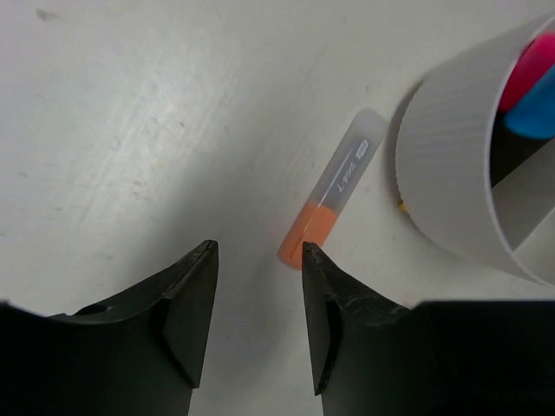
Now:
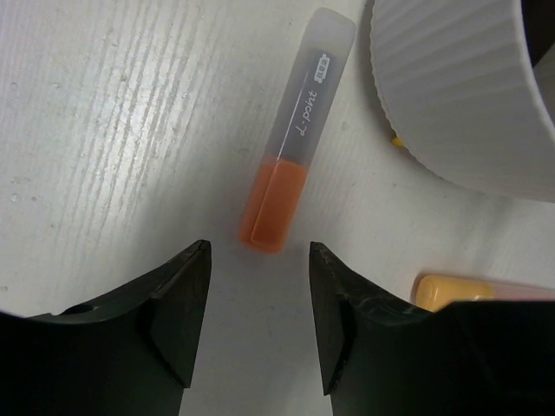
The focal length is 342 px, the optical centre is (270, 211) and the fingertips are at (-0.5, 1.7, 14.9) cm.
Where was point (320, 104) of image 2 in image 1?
[356, 173]
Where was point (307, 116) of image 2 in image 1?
[346, 179]
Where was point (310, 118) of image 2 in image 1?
[347, 181]
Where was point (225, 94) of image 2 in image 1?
[290, 150]
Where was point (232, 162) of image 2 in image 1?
[286, 199]
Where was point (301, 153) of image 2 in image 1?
[336, 204]
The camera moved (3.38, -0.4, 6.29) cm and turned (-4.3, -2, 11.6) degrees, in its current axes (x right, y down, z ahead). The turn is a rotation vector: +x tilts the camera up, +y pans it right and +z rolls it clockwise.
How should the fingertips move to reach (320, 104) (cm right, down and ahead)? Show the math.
In image 1: (356, 173)
Lens distortion: small
Without the rotation = (356, 173) rotated by (4.3, 2, -11.6) degrees = (358, 128)
Shift in x = 358 - 320 = 38 px
Pixels from centre = 358 - 270 = 88 px
Depth = (focal length * move right - pixels from centre * move ahead) / shift = (342 * 3.38 - 88 * 6.29) / 38 = (1155.96 - 553.52) / 38 = 602.44 / 38 = 15.9 cm
Right of the camera = (x - centre x) * depth / focal length = (320 - 270) * 15.9 / 342 = 2.3 cm
Down from the camera = (y - centre y) * depth / focal length = (104 - 211) * 15.9 / 342 = -5.0 cm
From the fingertips = (right, down, depth) - fingertips = (2.3, -5.0, 15.9) - (-0.5, 1.7, 14.9) = (2.8, -6.7, 1.0) cm
Between the fingers? no
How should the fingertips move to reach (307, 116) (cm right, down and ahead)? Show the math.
In image 1: (346, 179)
Lens distortion: small
Without the rotation = (346, 179) rotated by (4.3, 2, -11.6) degrees = (349, 136)
Shift in x = 349 - 307 = 42 px
Pixels from centre = 349 - 270 = 79 px
Depth = (focal length * move right - pixels from centre * move ahead) / shift = (342 * 3.38 - 79 * 6.29) / 42 = (1155.96 - 496.91) / 42 = 659.05 / 42 = 15.7 cm
Right of the camera = (x - centre x) * depth / focal length = (307 - 270) * 15.7 / 342 = 1.7 cm
Down from the camera = (y - centre y) * depth / focal length = (116 - 211) * 15.7 / 342 = -4.4 cm
From the fingertips = (right, down, depth) - fingertips = (1.7, -4.4, 15.7) - (-0.5, 1.7, 14.9) = (2.2, -6.1, 0.8) cm
Between the fingers? no
